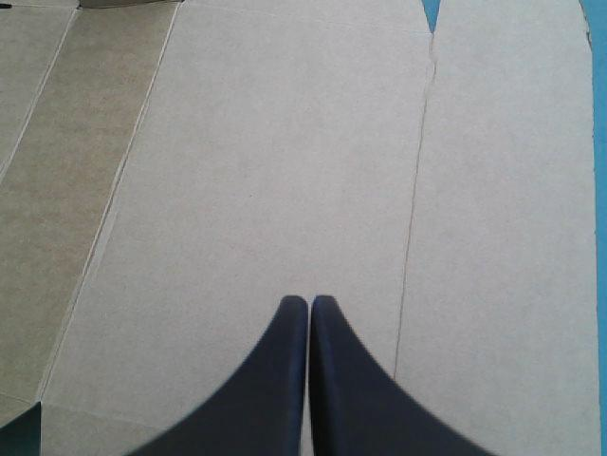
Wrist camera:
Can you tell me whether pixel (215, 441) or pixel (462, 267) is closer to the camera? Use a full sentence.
Between pixel (215, 441) and pixel (462, 267), the one closer to the camera is pixel (215, 441).

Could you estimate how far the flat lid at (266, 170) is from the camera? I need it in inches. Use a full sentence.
Along the camera's viewing axis, the flat lid at (266, 170) is 11.9 inches out.

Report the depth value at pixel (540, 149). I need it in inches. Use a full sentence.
Measured from the camera, pixel (540, 149) is 11.2 inches away.

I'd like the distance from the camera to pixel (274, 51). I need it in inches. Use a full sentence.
From where the picture was taken, pixel (274, 51) is about 13.2 inches away.

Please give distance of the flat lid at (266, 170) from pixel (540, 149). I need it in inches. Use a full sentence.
distance from the flat lid at (266, 170) to pixel (540, 149) is roughly 6.6 inches

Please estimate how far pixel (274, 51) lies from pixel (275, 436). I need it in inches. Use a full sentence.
The straight-line distance between pixel (274, 51) and pixel (275, 436) is 12.1 inches.

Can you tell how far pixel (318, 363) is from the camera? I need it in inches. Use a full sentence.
In this image, the depth of pixel (318, 363) is roughly 3.5 inches.

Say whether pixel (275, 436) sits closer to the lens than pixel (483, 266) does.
yes

